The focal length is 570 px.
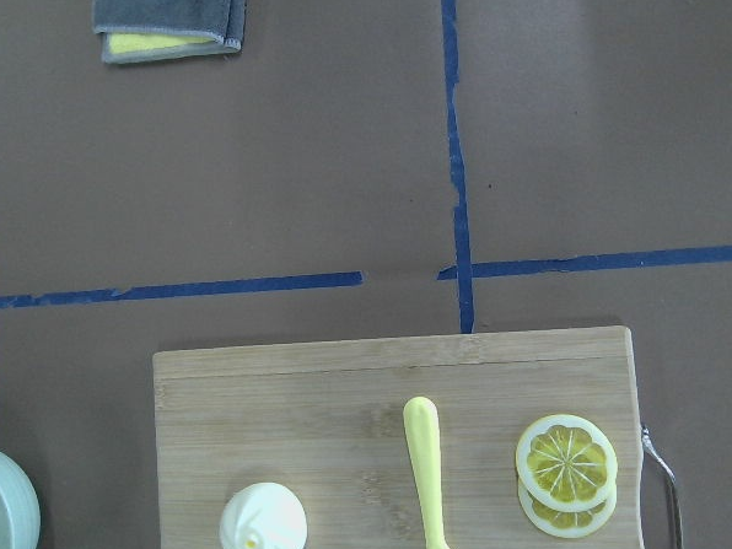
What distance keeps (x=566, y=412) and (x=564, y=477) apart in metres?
0.039

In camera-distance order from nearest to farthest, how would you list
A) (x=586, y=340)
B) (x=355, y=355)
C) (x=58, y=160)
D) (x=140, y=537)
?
(x=586, y=340), (x=355, y=355), (x=140, y=537), (x=58, y=160)

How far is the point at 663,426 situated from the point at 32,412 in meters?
0.470

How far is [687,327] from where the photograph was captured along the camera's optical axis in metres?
0.364

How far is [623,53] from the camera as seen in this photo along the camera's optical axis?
378 mm

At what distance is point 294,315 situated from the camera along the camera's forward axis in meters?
0.417

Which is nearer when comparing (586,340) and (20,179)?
(586,340)

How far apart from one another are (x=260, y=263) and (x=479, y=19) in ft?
0.771

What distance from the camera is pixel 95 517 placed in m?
0.444

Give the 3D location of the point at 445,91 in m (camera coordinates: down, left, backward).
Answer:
(-0.130, -0.056, -0.401)

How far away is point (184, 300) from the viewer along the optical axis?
1.429 feet

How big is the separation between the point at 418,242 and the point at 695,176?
0.603 ft

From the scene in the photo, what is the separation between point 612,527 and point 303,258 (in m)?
0.268

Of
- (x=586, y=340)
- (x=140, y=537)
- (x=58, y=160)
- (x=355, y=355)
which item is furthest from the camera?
(x=58, y=160)

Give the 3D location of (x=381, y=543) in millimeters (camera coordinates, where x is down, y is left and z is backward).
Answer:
(179, -10, -381)

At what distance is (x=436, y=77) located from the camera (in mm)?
402

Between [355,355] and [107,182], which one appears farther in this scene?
[107,182]

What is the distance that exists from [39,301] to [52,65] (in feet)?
0.643

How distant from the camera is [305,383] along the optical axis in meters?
0.396

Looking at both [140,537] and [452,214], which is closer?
[452,214]

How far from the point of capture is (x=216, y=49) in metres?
0.431

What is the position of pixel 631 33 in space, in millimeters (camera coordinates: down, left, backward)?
(-160, -177, -377)

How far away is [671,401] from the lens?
1.194 feet
